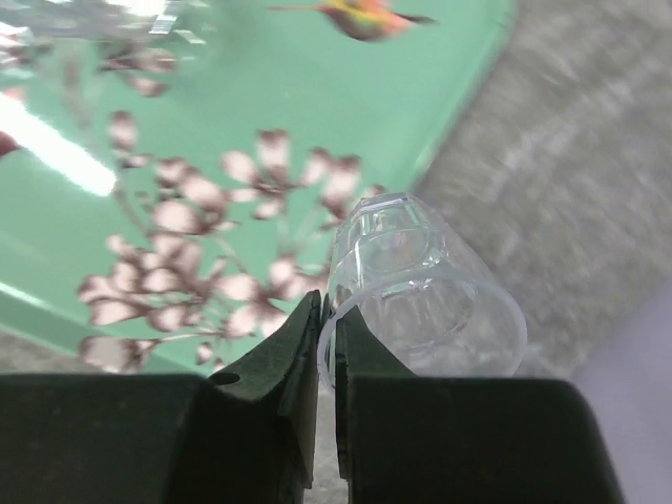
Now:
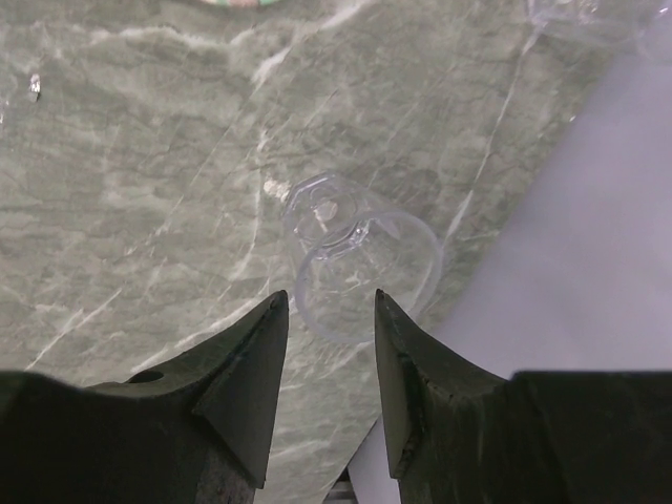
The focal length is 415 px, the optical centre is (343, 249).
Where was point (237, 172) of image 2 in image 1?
hidden
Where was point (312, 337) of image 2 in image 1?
out of view
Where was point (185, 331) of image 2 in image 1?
out of view
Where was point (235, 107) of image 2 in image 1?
hidden
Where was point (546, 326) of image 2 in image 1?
out of view
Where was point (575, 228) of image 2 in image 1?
out of view
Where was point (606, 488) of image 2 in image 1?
on the gripper
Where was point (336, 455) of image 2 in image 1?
out of view
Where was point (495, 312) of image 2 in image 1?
out of view
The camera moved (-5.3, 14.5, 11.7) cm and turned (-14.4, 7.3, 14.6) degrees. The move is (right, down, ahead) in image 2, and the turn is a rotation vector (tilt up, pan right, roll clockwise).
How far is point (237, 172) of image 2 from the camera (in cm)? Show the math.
Same point in image 1: hidden, so can't triangulate
Depth ≈ 20.1 cm
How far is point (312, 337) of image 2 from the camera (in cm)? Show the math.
Same point in image 1: out of view, so can't triangulate
Depth ≈ 27.1 cm
